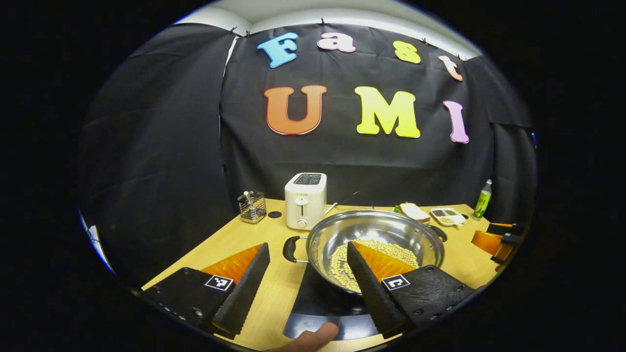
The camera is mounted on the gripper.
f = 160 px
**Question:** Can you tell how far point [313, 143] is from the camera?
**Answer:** 71.3 centimeters.

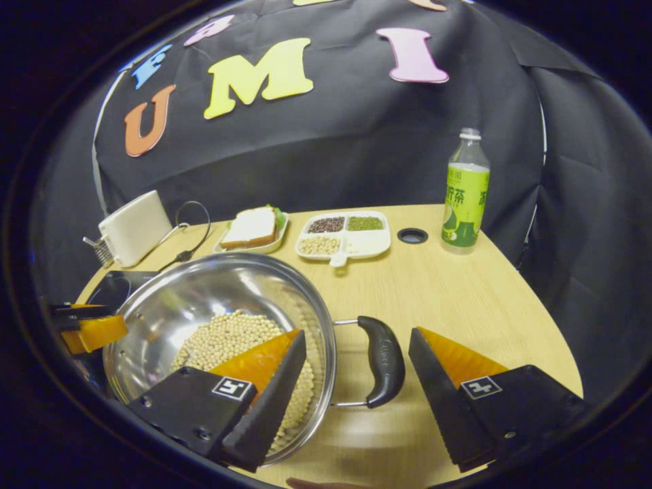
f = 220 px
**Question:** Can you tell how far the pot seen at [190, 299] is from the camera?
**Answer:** 24.6 centimeters.

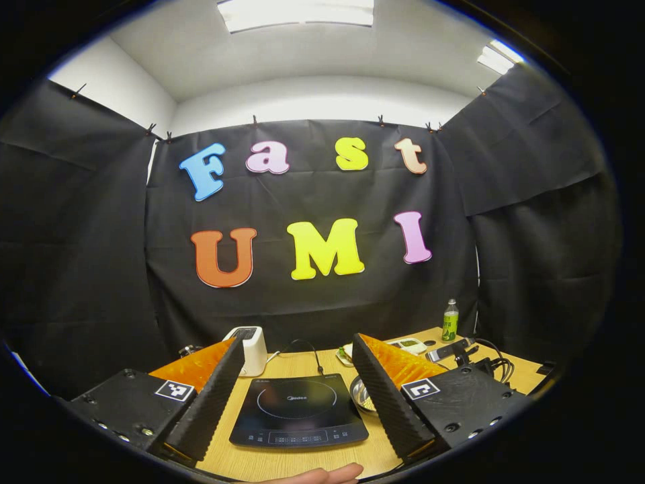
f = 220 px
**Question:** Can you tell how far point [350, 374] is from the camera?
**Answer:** 57.1 centimeters.

